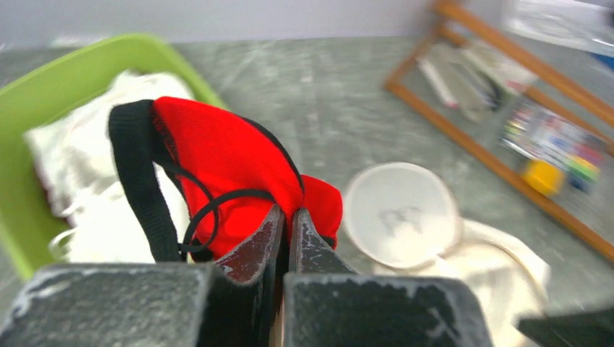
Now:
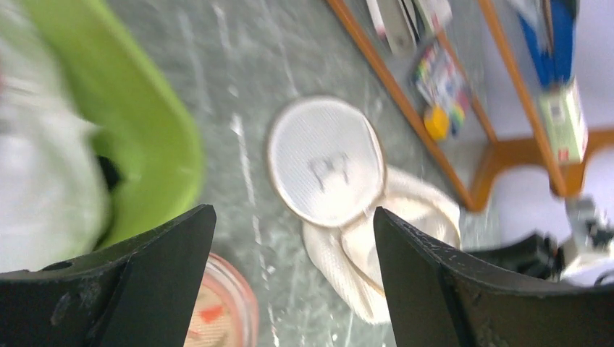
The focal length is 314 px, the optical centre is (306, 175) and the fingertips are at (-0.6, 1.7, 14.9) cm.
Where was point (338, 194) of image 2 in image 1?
[408, 240]
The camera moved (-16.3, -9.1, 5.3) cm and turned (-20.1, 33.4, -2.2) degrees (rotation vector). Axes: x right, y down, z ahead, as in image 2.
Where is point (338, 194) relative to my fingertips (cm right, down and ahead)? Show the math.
Match in image 1: (408, 240)
Lens distortion: small
Without the rotation = (408, 240) rotated by (20.1, -33.4, 2.2) degrees = (217, 125)
Parallax in x = 217 - 338 = -121 px
Pixels from centre = 217 - 306 = -89 px
Depth = (focal length * move right - pixels from centre * move ahead) / parallax = (314 * (-16.3) - (-89) * 5.3) / (-121) = (-5118.2 - (-471.7)) / (-121) = -4646.5 / (-121) = 38.4 cm
Right of the camera = (x - centre x) * depth / focal length = (338 - 306) * 38.4 / 314 = 3.9 cm
Down from the camera = (y - centre y) * depth / focal length = (194 - 175) * 38.4 / 314 = 2.3 cm
From the fingertips = (right, down, depth) - fingertips = (3.9, 2.3, 38.4) - (-0.6, 1.7, 14.9) = (4.5, 0.6, 23.5) cm
Between the fingers? no
